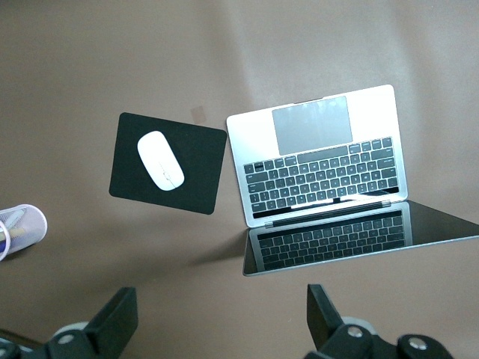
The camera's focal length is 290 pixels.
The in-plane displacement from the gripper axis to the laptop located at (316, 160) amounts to 15 cm to the right and 7 cm up.
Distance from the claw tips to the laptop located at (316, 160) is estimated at 41 cm.
